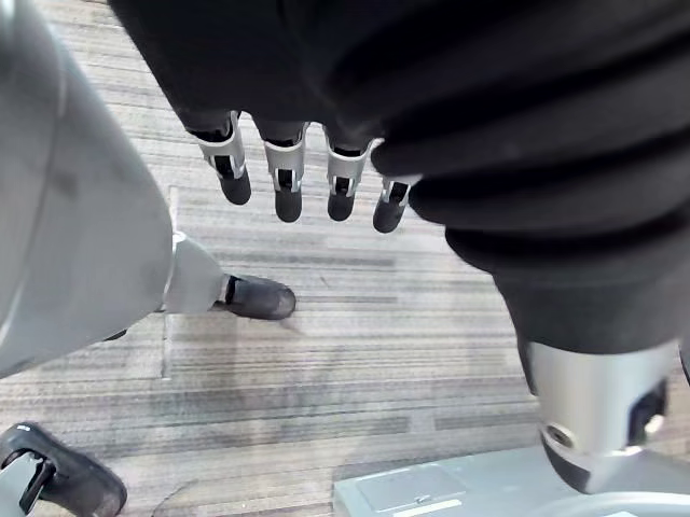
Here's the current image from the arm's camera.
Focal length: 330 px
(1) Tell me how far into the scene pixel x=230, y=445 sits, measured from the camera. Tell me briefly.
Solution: Looks like 535 mm.
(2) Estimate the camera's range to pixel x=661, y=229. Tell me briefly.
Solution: Approximately 62 mm.
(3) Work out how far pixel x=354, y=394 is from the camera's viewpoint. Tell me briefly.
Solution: About 598 mm from the camera.
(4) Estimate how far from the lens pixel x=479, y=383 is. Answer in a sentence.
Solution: It's about 664 mm away.
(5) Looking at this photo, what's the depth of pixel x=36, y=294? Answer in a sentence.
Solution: Its depth is about 122 mm.
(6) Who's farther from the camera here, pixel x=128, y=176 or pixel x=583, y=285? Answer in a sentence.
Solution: Pixel x=128, y=176 lies farther out.
